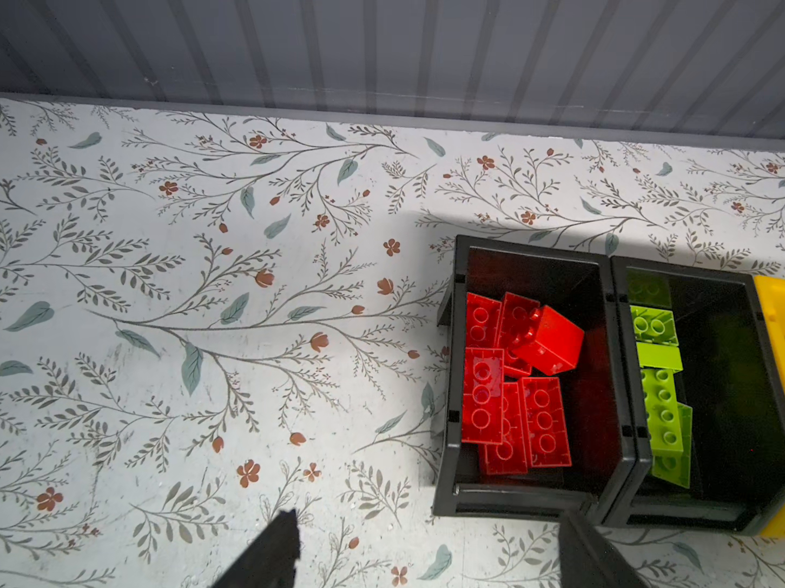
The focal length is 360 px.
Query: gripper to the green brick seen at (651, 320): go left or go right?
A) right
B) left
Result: A
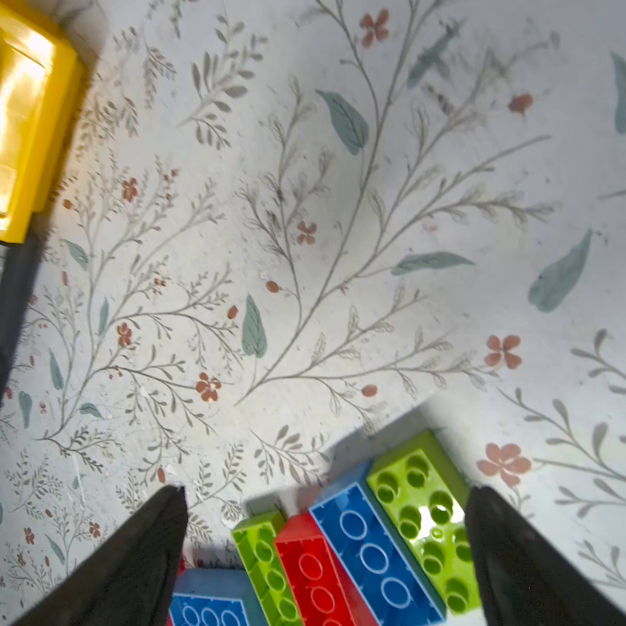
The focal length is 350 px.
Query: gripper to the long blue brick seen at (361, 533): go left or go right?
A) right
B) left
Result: A
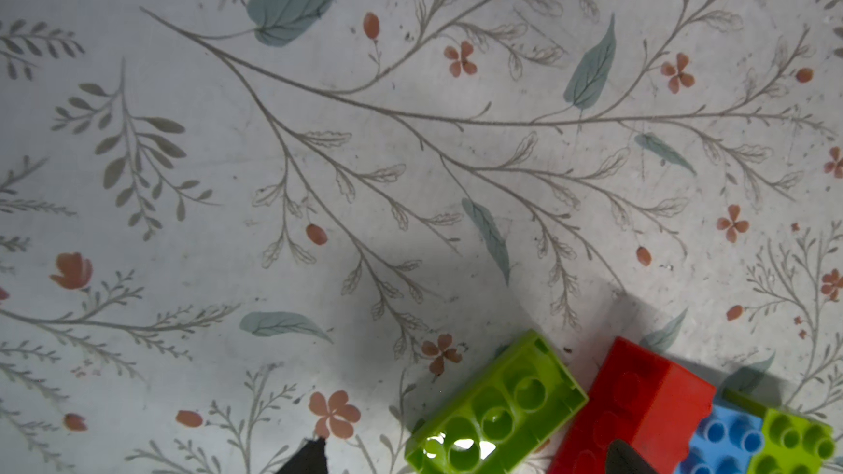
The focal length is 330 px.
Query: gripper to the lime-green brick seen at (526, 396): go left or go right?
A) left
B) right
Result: B
